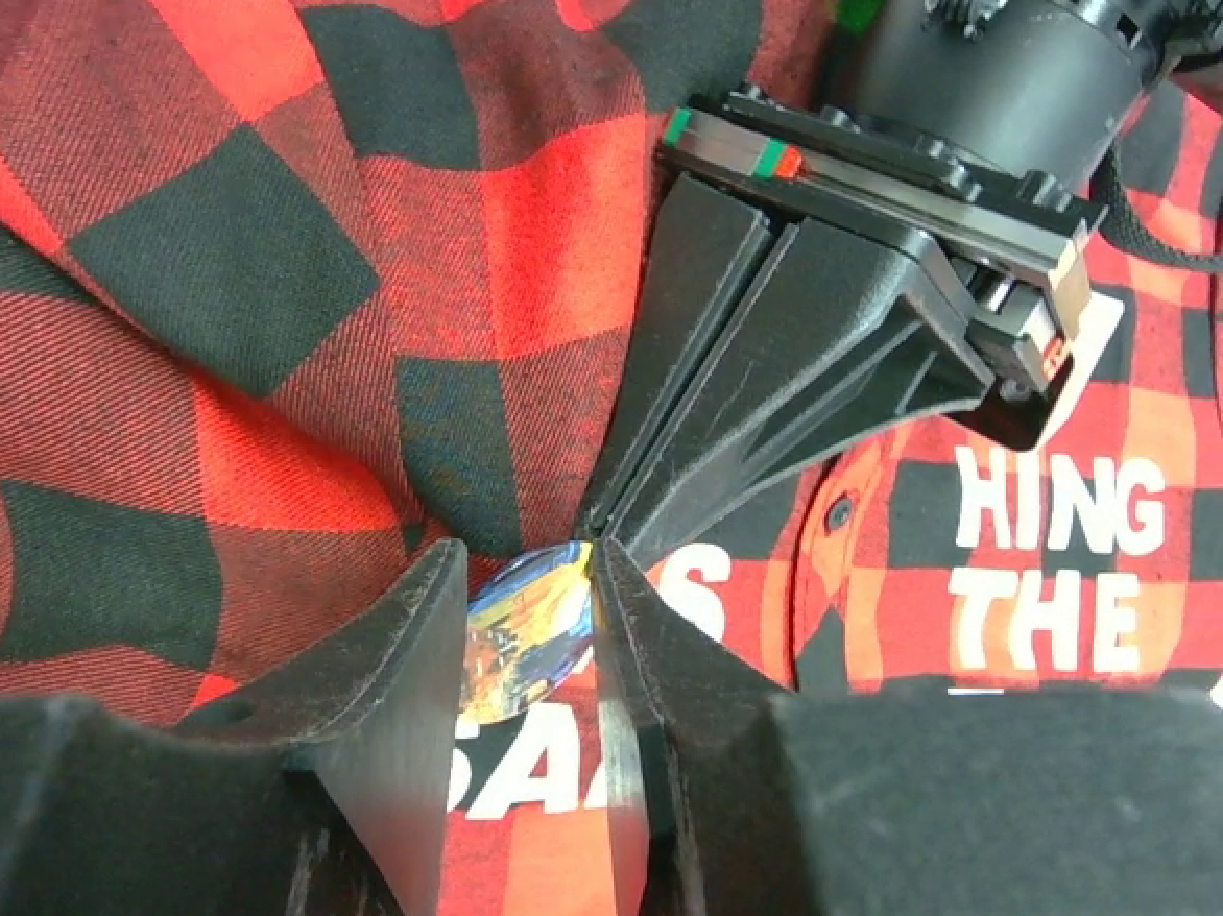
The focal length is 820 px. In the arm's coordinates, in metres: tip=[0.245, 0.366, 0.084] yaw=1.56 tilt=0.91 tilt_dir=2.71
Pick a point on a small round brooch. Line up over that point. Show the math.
Small round brooch: at (526, 629)
Going straight down, the gripper lands at: (497, 547)
Offset right in the picture ~ 0.002 m
Offset up in the picture ~ -0.015 m
Picture right, in the arm's axes = (cos(yaw), sin(yaw)) = (cos(1.56), sin(1.56)) = (0.011, 1.000)
Picture up, in the arm's axes = (-sin(yaw), cos(yaw)) = (-1.000, 0.011)
Move = offset right * picture right + offset up * picture up = 0.002 * (0.011, 1.000) + (-0.015) * (-1.000, 0.011) = (0.015, 0.002) m
Goal = tip + move = (0.245, 0.366) + (0.015, 0.002) = (0.260, 0.368) m
Length of the move = sqrt(0.015**2 + 0.002**2) = 0.015 m
Lined up before moving (within 0.02 m)? 0.015 < 0.02, so yes
